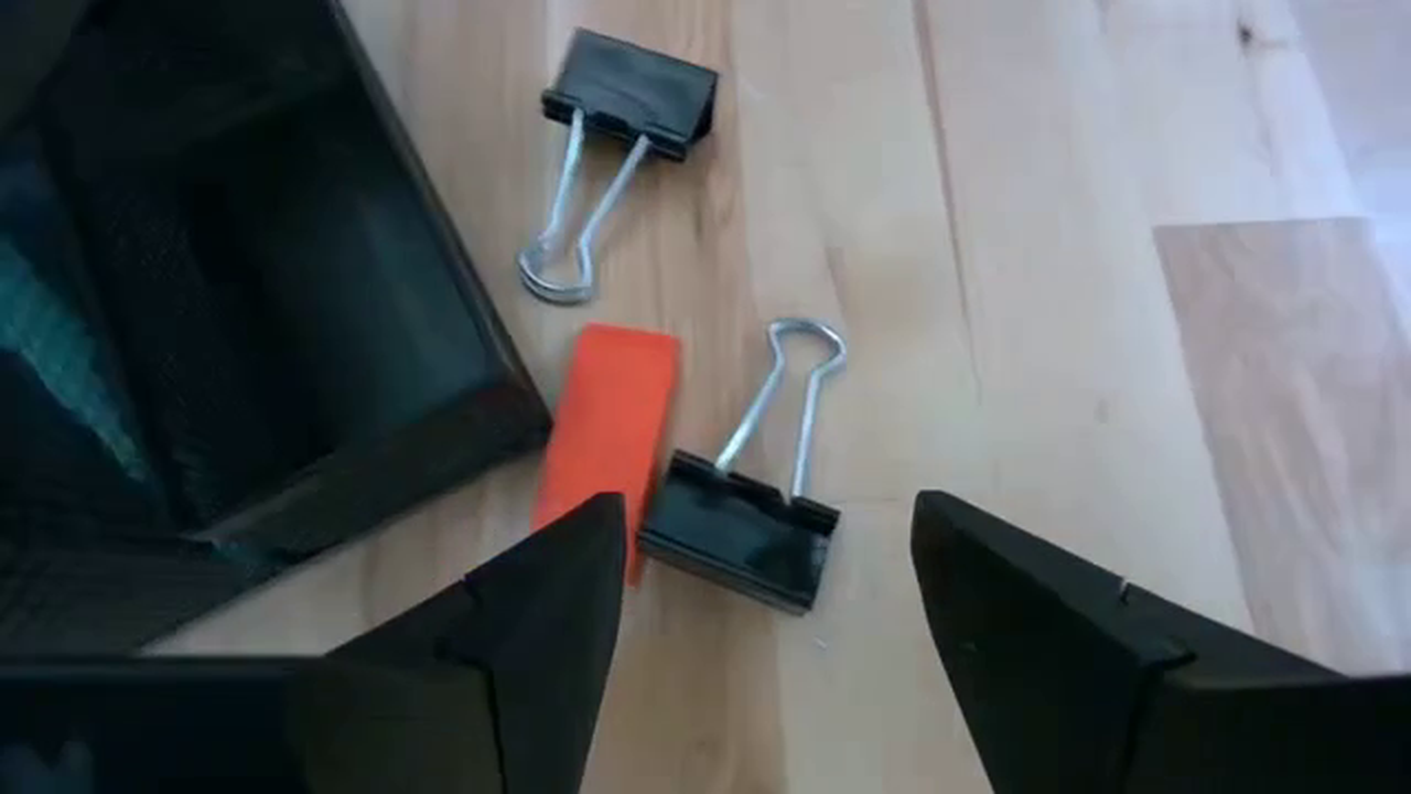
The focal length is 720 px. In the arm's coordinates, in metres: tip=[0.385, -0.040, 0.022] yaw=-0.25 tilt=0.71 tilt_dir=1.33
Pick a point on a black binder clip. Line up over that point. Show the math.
Black binder clip: at (746, 526)
Going straight down, the gripper lands at: (769, 545)
Error right in the picture ≈ -0.004 m
Error up in the picture ≈ 0.003 m
Picture right, in the arm's axes = (cos(yaw), sin(yaw)) = (cos(-0.25), sin(-0.25)) = (0.969, -0.247)
Picture up, in the arm's axes = (-sin(yaw), cos(yaw)) = (0.247, 0.969)
Move = error right * picture right + error up * picture up = -0.004 * (0.969, -0.247) + 0.003 * (0.247, 0.969) = (-0.003, 0.004) m
Target = tip + move = (0.385, -0.040) + (-0.003, 0.004) = (0.382, -0.036) m
Length of the move = sqrt((-0.003)^2 + 0.004^2) = 0.005 m
Lined up already (within 0.02 m)? 0.005 < 0.02, so yes
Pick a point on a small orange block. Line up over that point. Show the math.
Small orange block: at (605, 435)
Going straight down, the gripper lands at: (769, 545)
Error right in the picture ≈ -0.030 m
Error up in the picture ≈ 0.021 m
Picture right, in the arm's axes = (cos(yaw), sin(yaw)) = (cos(-0.25), sin(-0.25)) = (0.969, -0.247)
Picture up, in the arm's axes = (-sin(yaw), cos(yaw)) = (0.247, 0.969)
Move = error right * picture right + error up * picture up = -0.030 * (0.969, -0.247) + 0.021 * (0.247, 0.969) = (-0.024, 0.028) m
Target = tip + move = (0.385, -0.040) + (-0.024, 0.028) = (0.361, -0.012) m
Length of the move = sqrt((-0.024)^2 + 0.028^2) = 0.037 m
Lined up already (within 0.02 m)? 0.037 >= 0.02, so no
